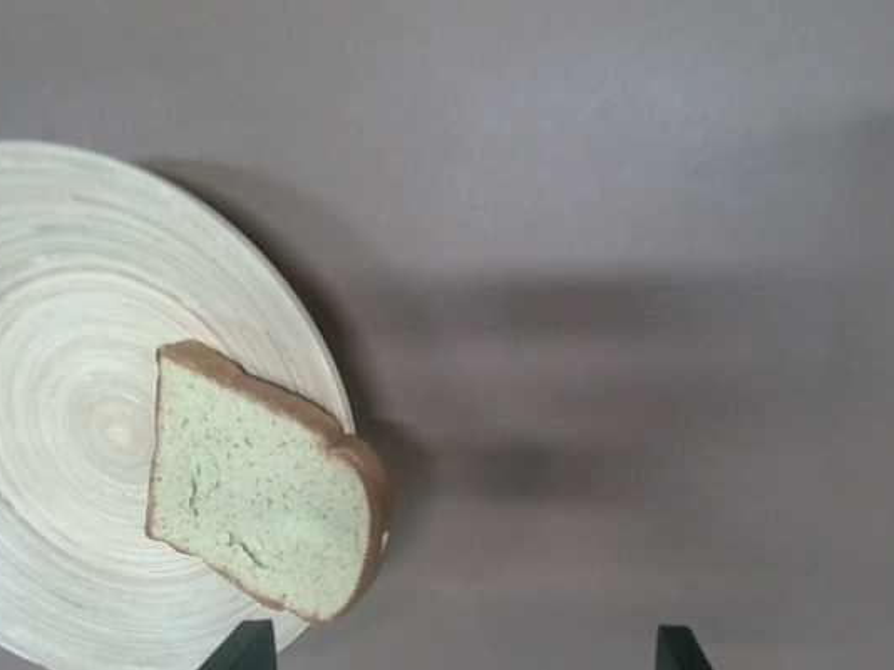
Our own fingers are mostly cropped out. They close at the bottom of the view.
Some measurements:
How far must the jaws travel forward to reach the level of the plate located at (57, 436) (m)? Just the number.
0.218
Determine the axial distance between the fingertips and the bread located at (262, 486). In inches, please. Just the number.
6.5
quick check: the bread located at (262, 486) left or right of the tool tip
left
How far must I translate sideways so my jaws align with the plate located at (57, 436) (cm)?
25.5 to the left
